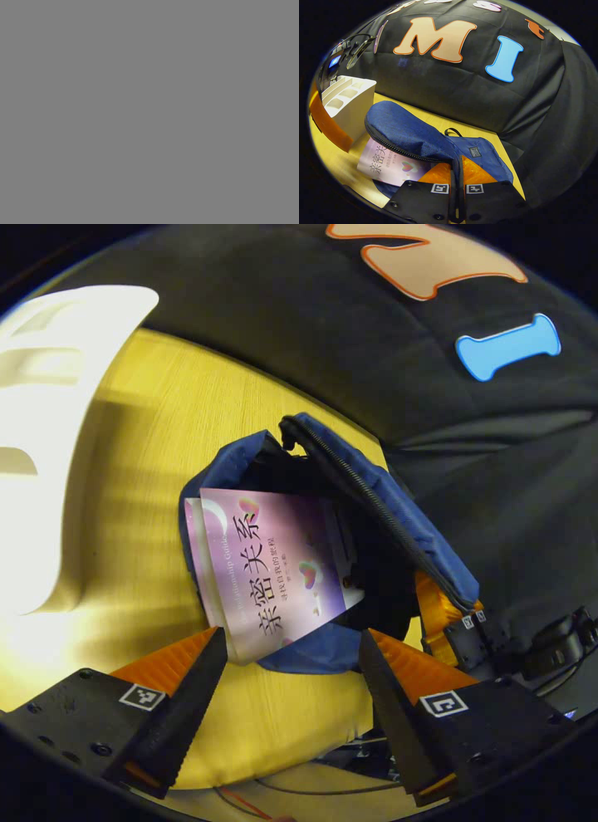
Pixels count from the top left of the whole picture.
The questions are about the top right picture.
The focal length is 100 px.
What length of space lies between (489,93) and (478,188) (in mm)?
493

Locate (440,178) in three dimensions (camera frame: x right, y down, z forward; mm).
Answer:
(-10, 77, 81)

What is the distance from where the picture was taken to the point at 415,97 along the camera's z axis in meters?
0.53

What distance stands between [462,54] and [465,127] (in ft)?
1.42

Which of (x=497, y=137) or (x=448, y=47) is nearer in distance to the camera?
(x=448, y=47)

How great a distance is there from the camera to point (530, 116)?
19.44 inches

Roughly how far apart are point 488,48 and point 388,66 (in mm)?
550

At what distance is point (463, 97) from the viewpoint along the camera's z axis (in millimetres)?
501

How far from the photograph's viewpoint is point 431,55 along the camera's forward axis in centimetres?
41.2

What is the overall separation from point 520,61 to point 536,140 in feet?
2.13

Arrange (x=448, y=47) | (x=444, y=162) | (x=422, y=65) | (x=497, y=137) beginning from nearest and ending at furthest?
1. (x=444, y=162)
2. (x=448, y=47)
3. (x=422, y=65)
4. (x=497, y=137)

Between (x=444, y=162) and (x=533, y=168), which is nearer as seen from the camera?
(x=444, y=162)

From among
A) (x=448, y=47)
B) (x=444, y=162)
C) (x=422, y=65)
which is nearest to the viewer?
(x=444, y=162)

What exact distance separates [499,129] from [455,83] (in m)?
0.41

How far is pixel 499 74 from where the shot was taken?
423 mm

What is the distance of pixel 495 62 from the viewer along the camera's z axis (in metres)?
0.40

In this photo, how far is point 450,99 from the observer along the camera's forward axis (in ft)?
1.68

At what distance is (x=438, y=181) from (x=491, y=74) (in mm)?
509

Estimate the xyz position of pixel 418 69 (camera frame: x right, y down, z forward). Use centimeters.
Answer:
(-15.7, -24.3, 45.4)

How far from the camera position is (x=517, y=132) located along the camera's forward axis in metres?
0.56

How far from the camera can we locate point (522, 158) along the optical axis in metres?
0.58

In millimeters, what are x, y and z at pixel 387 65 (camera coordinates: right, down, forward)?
(-367, -307, 443)

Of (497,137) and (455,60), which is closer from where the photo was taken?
(455,60)
